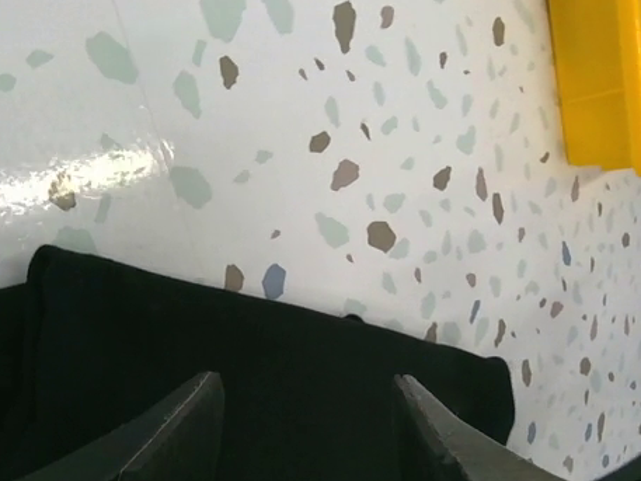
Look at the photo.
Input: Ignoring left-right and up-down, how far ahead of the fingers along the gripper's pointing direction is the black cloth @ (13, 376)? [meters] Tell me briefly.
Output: About 0.009 m, forward only.
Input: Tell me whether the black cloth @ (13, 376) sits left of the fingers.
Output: Yes.
